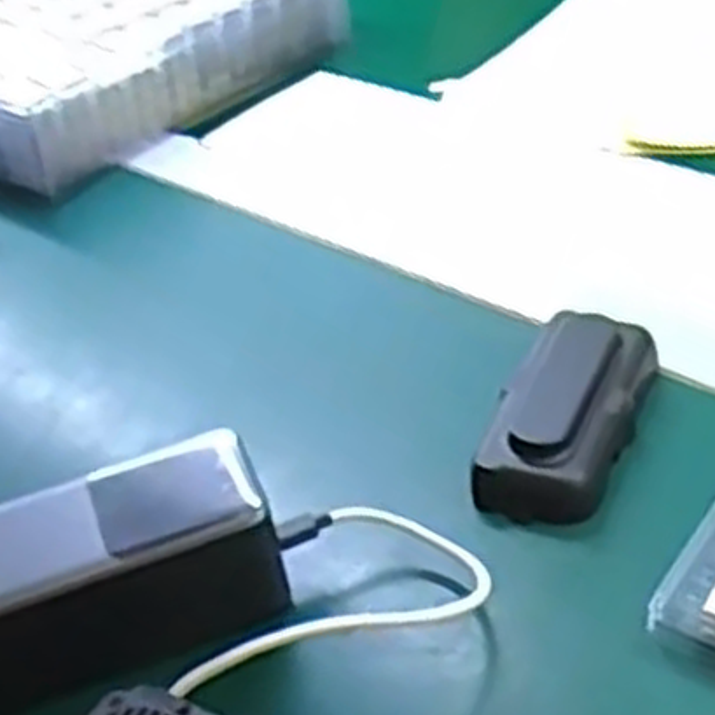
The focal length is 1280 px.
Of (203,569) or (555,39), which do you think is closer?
(203,569)

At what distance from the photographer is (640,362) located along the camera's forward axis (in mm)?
515

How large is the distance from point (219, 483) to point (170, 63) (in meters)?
0.39

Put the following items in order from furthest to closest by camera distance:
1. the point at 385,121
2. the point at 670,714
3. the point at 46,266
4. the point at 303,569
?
the point at 385,121 → the point at 46,266 → the point at 303,569 → the point at 670,714

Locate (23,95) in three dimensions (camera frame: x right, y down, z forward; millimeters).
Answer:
(-183, -144, 698)

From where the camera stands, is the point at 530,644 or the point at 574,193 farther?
the point at 574,193

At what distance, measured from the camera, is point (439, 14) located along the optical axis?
1.41 m

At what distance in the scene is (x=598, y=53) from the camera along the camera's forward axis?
764 mm

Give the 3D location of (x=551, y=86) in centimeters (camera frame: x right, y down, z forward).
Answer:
(11.2, -15.7, 74.0)

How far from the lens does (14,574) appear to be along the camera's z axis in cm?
42.5

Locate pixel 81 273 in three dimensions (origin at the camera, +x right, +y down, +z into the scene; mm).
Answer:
(-144, -44, 665)

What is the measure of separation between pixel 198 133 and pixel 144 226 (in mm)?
91

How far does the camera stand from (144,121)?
759mm

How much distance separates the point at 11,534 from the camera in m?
0.44

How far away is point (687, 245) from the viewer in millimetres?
708

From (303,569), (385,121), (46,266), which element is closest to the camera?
(303,569)

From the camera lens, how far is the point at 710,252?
708mm

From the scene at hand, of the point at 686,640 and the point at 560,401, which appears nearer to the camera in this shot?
the point at 686,640

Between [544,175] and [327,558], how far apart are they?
1.030ft

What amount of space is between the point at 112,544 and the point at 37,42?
449mm

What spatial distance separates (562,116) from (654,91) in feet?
0.19

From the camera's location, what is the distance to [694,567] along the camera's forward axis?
43.8 cm

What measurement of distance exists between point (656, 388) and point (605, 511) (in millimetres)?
65
